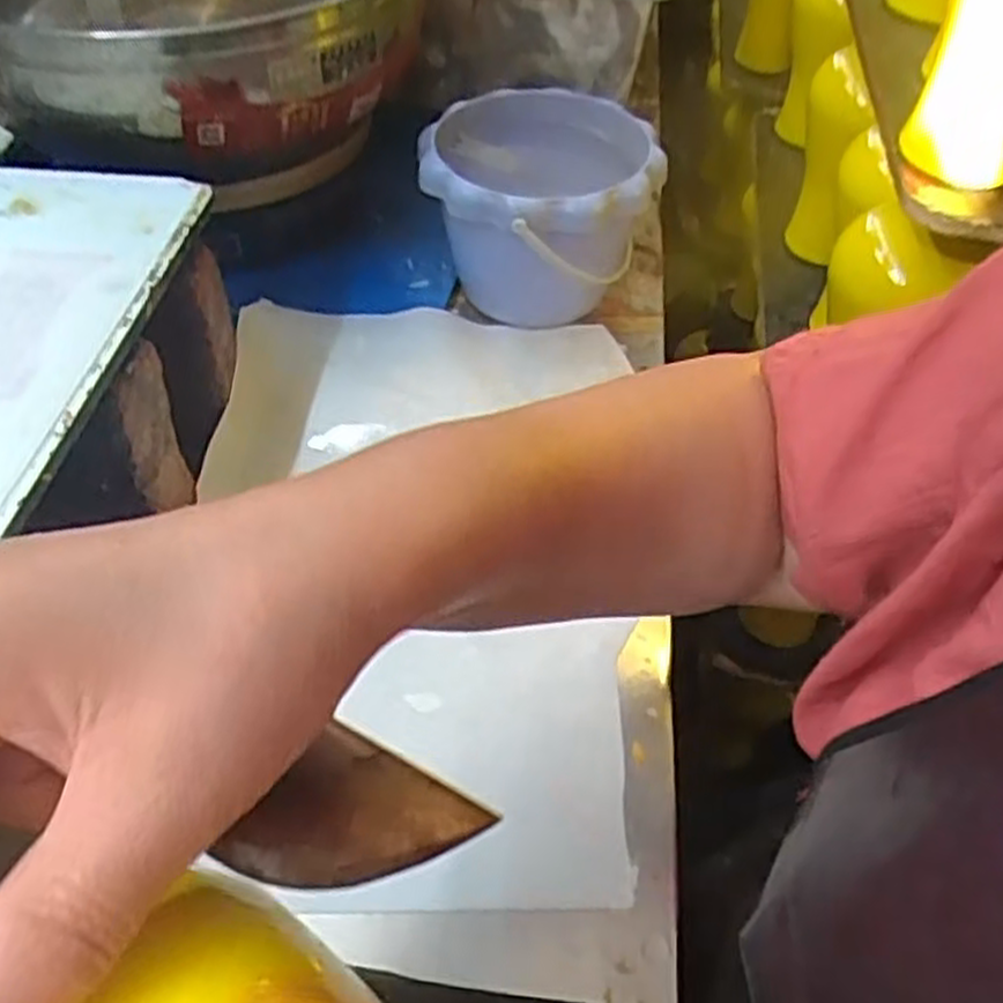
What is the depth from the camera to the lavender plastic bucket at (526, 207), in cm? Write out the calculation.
Edge pixels: (417, 173), (667, 173)
Real size across the line of sight ≈ 17.8 cm
Apparent size = 667 − 417 = 250 px
Focal length ≈ 930 px
Depth = focal length × real size / apparent size = 930 × 17.8 / 250 = 66.2 cm
